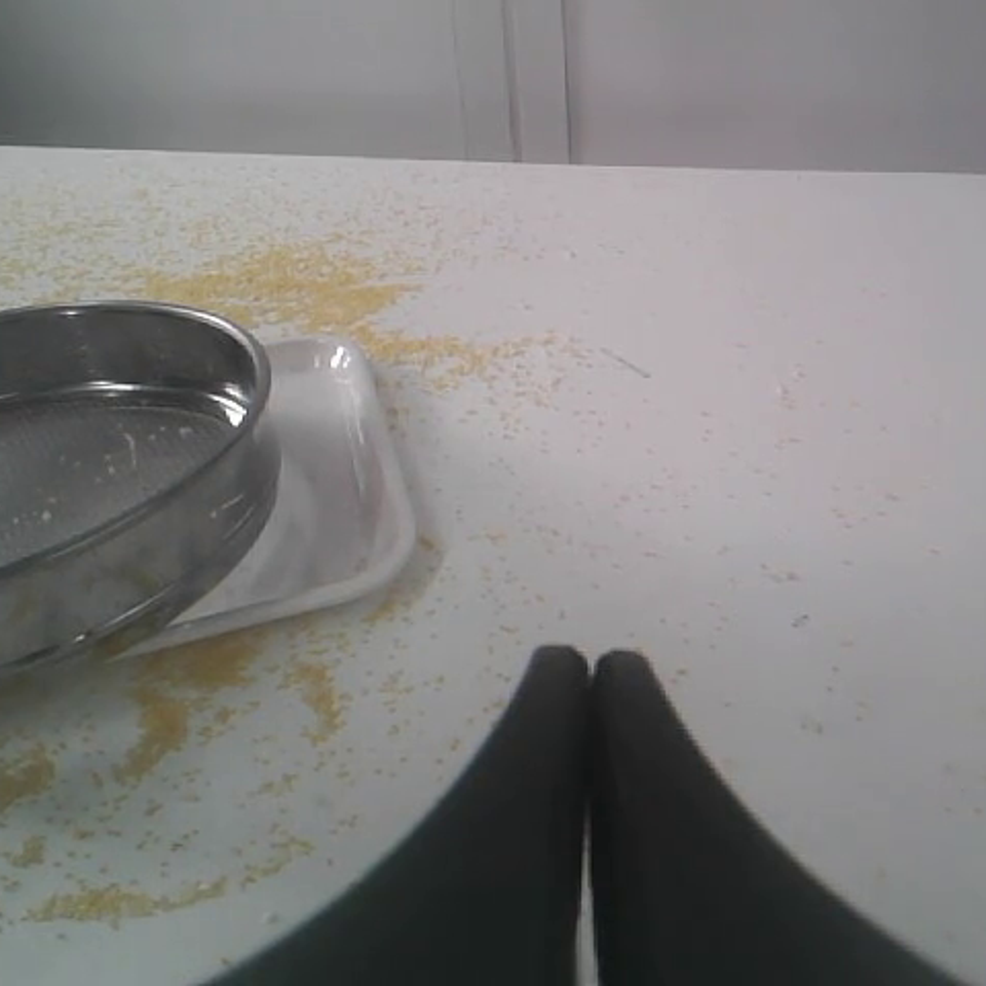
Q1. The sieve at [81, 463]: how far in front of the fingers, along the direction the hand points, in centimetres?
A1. About 30 cm.

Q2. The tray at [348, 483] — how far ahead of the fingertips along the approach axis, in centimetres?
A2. 29 cm or so.

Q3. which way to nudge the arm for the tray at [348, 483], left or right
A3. For the tray at [348, 483], it's left.

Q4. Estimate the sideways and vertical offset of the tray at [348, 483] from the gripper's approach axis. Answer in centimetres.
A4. The in-plane displacement from the gripper axis to the tray at [348, 483] amounts to 10 cm left and 9 cm down.

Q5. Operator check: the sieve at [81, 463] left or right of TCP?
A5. Left, that's it.

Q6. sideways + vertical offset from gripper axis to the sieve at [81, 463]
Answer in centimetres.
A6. The gripper should go 21 cm left and 8 cm down.

